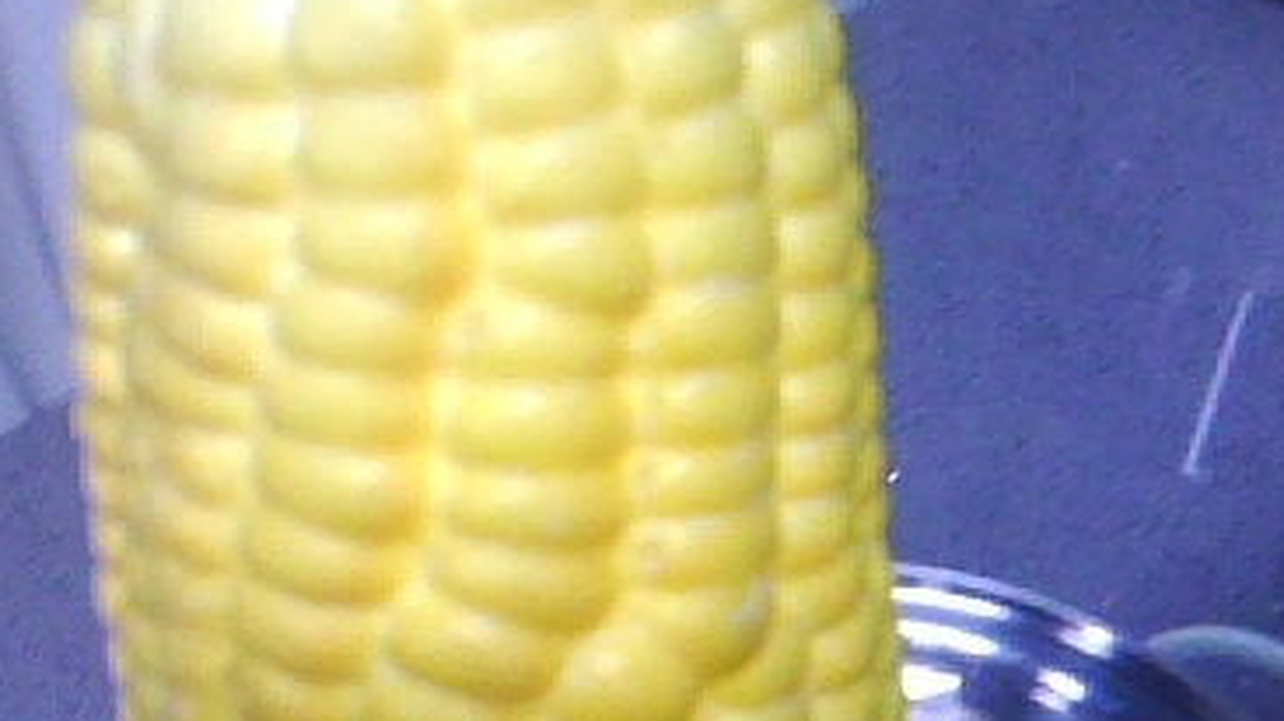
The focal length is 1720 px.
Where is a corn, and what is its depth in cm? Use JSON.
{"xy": [477, 327], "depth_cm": 7.7}
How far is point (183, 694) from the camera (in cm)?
8.8
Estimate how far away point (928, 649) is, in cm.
45.8
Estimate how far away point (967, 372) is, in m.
0.684
